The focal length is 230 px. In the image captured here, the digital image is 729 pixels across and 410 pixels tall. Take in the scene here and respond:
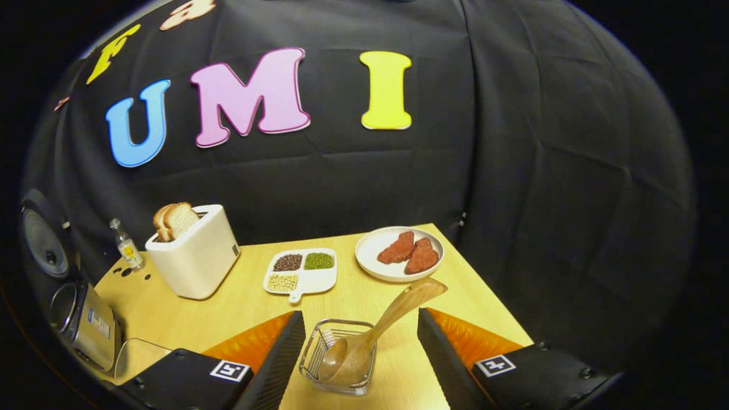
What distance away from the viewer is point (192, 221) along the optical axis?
0.39 metres

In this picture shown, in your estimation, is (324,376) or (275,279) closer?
(324,376)

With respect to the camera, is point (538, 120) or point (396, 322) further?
point (538, 120)

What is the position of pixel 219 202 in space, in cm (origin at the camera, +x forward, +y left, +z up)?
(60.4, 44.7, 1.2)

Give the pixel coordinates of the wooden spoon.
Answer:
(399, 307)

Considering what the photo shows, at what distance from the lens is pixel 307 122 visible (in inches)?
23.64

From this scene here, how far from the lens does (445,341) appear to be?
92 mm

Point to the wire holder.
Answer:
(337,366)

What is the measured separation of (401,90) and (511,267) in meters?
0.81

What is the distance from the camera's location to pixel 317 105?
1.936 feet

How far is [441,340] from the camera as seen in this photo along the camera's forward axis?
0.09 metres

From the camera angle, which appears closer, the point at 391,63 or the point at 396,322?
the point at 396,322

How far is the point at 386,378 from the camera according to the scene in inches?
8.55

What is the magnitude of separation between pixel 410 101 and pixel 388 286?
611mm

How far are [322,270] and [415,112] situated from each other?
595 mm

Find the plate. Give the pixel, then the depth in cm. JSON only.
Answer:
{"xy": [399, 255], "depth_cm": 47.8}

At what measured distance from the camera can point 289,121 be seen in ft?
1.93

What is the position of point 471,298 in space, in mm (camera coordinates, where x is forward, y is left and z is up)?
(347, -195, -187)

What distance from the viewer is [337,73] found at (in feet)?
1.87

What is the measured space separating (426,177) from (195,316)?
0.79m
